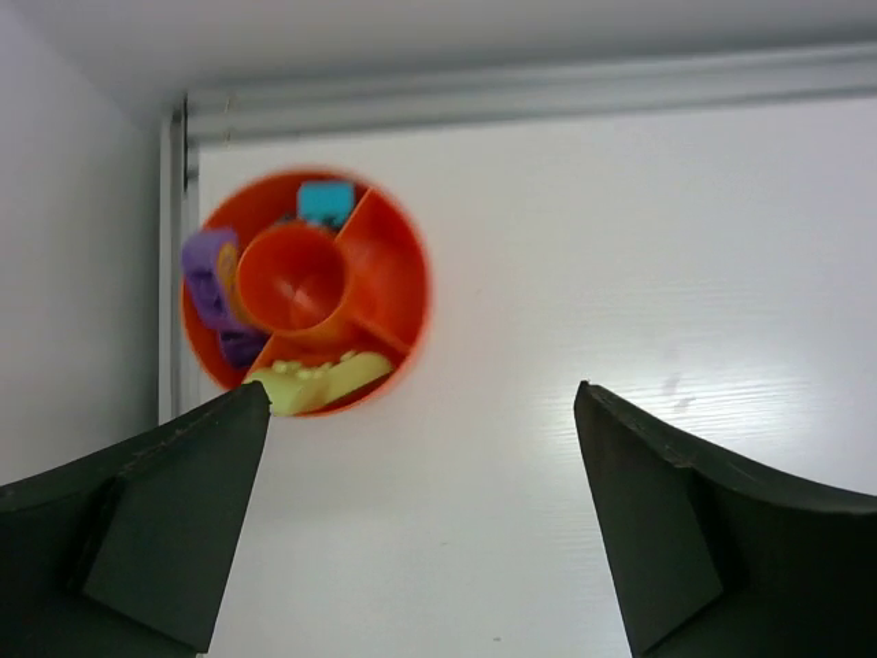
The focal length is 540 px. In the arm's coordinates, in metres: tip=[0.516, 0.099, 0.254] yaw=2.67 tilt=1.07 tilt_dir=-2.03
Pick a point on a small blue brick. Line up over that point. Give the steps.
Small blue brick: pixel (326, 202)
Spot straight below the gripper: (440, 422)
Offset right in the image ≈ -0.066 m
Offset up in the image ≈ 0.129 m
Image right, in the arm's axes = (cos(yaw), sin(yaw)) = (cos(2.67), sin(2.67)) = (-0.891, 0.454)
Image up, in the arm's axes = (-sin(yaw), cos(yaw)) = (-0.454, -0.891)
Move = offset right * image right + offset up * image up = -0.066 * (-0.891, 0.454) + 0.129 * (-0.454, -0.891) = (0.000, -0.145) m
New position = tip + move = (0.516, 0.099) + (0.000, -0.145) = (0.516, -0.046) m
Distance to move = sqrt(0.000^2 + (-0.145)^2) = 0.145 m
Lined up before the move (within 0.02 m)? 0.145 >= 0.02, so no
